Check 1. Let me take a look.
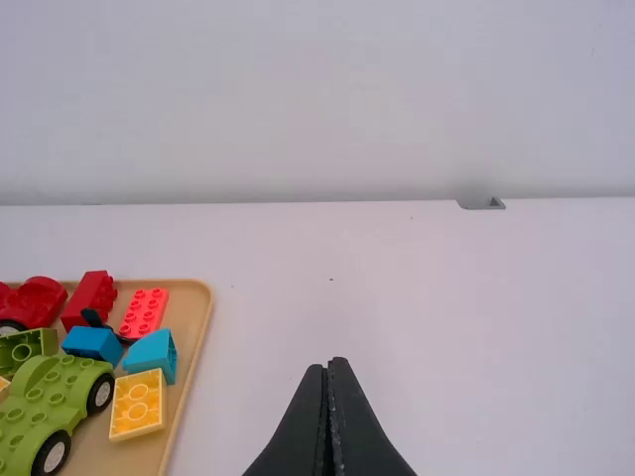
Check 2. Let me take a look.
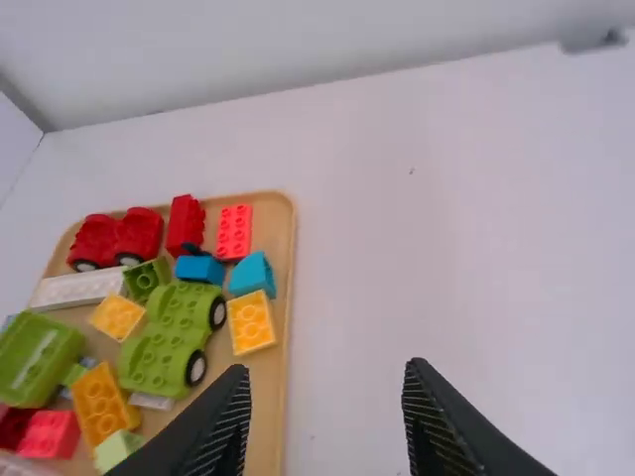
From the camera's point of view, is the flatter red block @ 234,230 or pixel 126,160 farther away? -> Pixel 126,160 is deeper.
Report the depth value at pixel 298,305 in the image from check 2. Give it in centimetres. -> About 33.3 centimeters.
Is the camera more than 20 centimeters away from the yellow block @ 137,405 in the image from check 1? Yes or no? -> Yes.
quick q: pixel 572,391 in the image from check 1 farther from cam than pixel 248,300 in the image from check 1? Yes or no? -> No.
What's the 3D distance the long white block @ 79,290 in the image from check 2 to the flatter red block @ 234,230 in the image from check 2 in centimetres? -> I get 15.9 centimeters.
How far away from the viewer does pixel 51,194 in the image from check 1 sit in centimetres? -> About 57.2 centimeters from the camera.
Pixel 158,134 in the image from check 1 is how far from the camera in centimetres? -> The depth is 53.0 centimeters.
